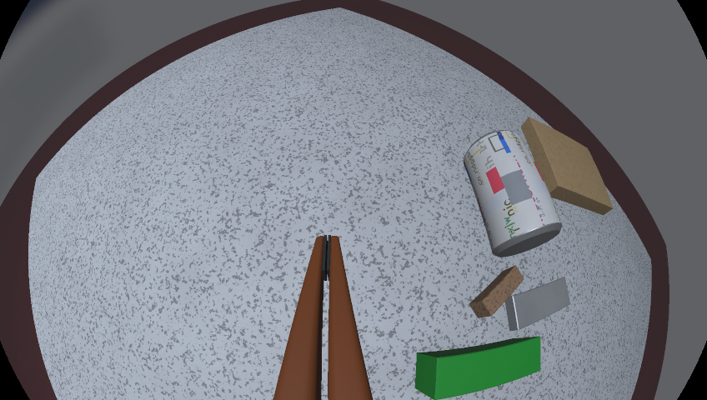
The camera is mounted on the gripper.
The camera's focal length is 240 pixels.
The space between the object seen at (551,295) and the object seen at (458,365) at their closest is 0.3 inches.
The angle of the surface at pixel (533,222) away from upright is 55°.
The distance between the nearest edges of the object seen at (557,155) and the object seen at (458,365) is 8.1 inches.
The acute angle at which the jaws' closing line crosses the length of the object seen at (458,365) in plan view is 6°.
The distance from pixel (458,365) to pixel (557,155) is 13.2 inches.
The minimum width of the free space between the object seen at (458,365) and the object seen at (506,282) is 1.0 inches.
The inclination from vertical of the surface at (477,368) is 90°.
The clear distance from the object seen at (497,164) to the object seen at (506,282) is 0.5 inches.
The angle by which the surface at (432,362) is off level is 90°.
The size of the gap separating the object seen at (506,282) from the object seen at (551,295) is 0.2 inches.
